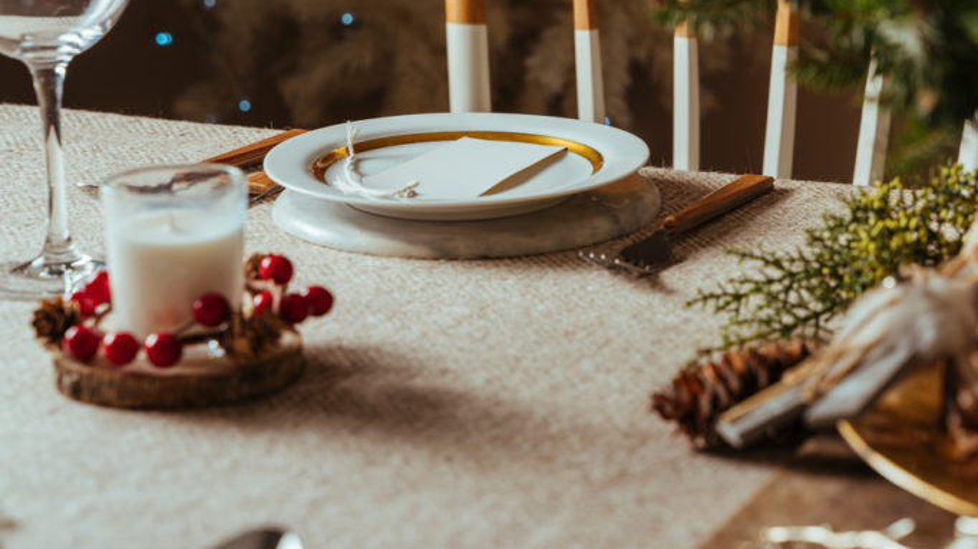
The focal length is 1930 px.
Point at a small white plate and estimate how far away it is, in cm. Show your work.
Location: (423, 132)
Edge pixels: (263, 166), (647, 158)
Apparent span = √((647 − 263)² + (166 − 158)²) = 384 px
True span ≈ 24.9 cm
Distance = focal length × true span / apparent span = 1930 × 24.9 / 384 = 125.1 cm
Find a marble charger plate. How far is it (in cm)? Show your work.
Location: (473, 232)
Edge pixels: (278, 227), (654, 215)
Apparent span = √((654 − 278)² + (227 − 215)²) = 376 px
True span ≈ 22.6 cm
Distance = focal length × true span / apparent span = 1930 × 22.6 / 376 = 116.0 cm
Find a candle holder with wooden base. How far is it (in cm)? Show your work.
Location: (188, 351)
Edge pixels: (53, 360), (331, 306)
Apparent span = √((331 − 53)² + (360 − 306)²) = 283 px
True span ≈ 13.9 cm
Distance = focal length × true span / apparent span = 1930 × 13.9 / 283 = 94.8 cm
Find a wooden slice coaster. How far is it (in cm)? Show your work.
Location: (182, 377)
Edge pixels: (59, 389), (303, 369)
Apparent span = √((303 − 59)² + (389 − 369)²) = 245 px
True span ≈ 11.9 cm
Distance = focal length × true span / apparent span = 1930 × 11.9 / 245 = 93.7 cm
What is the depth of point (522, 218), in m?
1.176
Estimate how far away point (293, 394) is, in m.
0.955
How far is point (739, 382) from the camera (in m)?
0.920
